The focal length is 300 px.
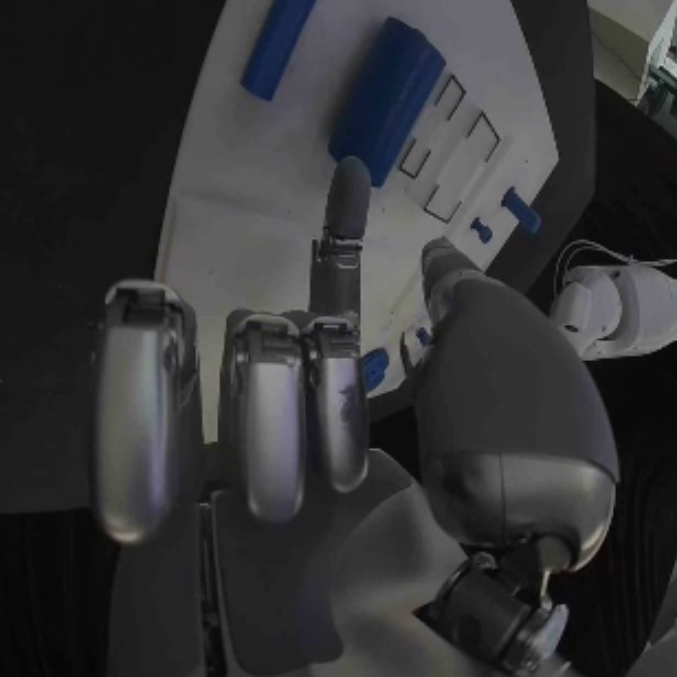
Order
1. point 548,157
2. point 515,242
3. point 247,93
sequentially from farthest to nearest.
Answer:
1. point 515,242
2. point 548,157
3. point 247,93

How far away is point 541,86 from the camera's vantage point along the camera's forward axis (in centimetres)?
18.1

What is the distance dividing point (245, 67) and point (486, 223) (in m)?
0.26

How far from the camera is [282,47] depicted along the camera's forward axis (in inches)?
3.32

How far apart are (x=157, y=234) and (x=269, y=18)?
93 millimetres

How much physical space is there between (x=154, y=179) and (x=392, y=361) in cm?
33.2

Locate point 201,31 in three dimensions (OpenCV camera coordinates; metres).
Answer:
(-0.054, -0.088, 0.078)

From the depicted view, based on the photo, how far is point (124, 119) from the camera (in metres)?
0.09

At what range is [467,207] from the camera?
0.769ft

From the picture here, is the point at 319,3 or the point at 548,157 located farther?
the point at 548,157

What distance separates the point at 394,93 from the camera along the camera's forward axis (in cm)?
10.4

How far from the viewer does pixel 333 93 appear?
0.12 metres

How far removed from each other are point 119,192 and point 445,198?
19.4cm

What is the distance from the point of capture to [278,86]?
0.10 m

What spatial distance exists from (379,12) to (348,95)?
1.43 inches

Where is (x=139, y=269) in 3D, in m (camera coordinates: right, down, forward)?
(-0.102, -0.025, 0.130)

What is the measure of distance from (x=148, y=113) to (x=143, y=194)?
30 millimetres

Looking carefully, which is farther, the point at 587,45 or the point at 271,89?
the point at 587,45

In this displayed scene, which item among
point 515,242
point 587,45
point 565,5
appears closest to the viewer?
point 565,5

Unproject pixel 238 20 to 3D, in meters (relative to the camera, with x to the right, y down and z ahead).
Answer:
(-0.040, -0.093, 0.080)

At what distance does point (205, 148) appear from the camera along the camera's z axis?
0.11 meters

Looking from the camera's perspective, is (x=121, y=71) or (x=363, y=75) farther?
(x=363, y=75)

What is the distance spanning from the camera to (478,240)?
0.29 m
